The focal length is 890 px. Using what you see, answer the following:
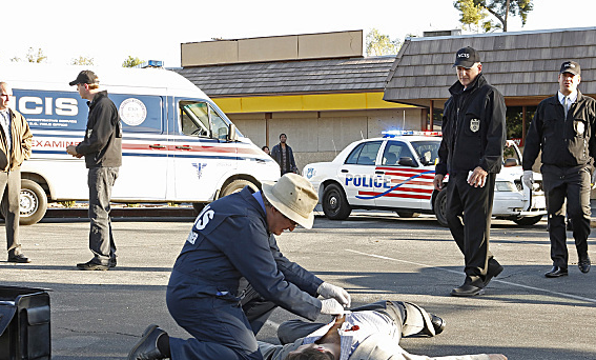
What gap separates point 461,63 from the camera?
7.74m

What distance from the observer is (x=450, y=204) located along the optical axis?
7.92 meters

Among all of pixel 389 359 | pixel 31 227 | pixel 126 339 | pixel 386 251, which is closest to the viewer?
pixel 389 359

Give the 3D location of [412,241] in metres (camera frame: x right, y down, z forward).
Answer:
(1.66, 0.89, 12.94)

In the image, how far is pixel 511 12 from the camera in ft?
185

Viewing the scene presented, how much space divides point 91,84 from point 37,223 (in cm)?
702

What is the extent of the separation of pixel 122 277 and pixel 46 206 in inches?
263

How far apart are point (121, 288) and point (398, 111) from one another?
2067 cm

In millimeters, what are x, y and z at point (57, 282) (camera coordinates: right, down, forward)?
(-2239, 953, 8187)

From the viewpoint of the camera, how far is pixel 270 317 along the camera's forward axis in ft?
21.9

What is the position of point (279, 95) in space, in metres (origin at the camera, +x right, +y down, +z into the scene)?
(-0.60, -2.68, 28.15)

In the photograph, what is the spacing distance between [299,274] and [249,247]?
53 centimetres

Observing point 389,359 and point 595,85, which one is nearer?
point 389,359

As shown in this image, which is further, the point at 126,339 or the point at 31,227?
the point at 31,227

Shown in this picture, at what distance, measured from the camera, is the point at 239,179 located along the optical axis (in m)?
16.4

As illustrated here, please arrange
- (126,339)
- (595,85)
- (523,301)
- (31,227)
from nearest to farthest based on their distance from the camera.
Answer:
1. (126,339)
2. (523,301)
3. (31,227)
4. (595,85)

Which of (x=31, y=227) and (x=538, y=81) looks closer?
(x=31, y=227)

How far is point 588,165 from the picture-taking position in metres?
9.08

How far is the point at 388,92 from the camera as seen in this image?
2363 cm

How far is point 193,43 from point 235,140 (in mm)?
16049

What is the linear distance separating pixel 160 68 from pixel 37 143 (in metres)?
2.77

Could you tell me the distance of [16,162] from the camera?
9.57 m

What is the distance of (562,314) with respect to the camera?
22.6ft
